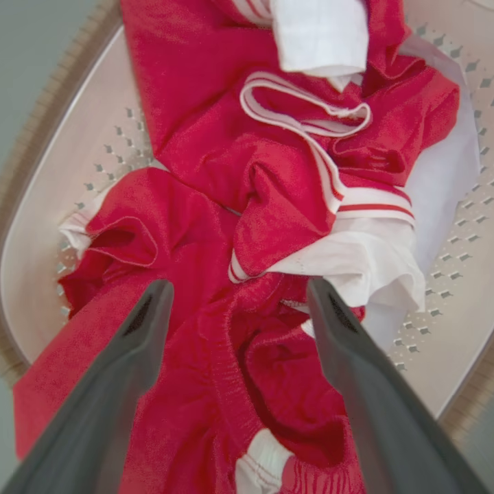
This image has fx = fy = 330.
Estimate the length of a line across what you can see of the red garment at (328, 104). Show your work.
Physical size ≈ 18.5 cm
Edge pixels: (154, 146), (442, 77)
Size in the image = √((442 − 154)² + (146 − 77)²) = 296 px
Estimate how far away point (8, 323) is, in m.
0.152
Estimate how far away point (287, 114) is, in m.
0.189
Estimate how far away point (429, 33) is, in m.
0.196
